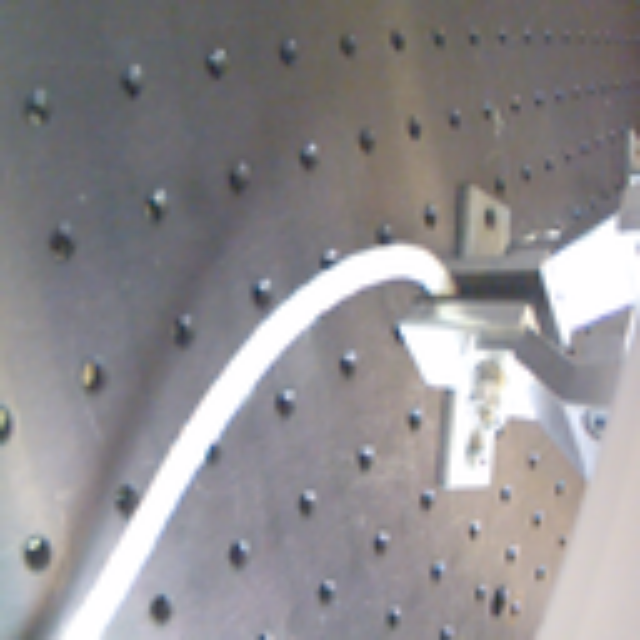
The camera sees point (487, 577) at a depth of 8.5 in.
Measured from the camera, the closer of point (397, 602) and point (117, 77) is point (117, 77).
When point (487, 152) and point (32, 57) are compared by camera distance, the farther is point (487, 152).
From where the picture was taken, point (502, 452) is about 8.7 in away.
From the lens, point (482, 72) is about 8.4 in away.
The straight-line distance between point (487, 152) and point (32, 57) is 6.9 in.
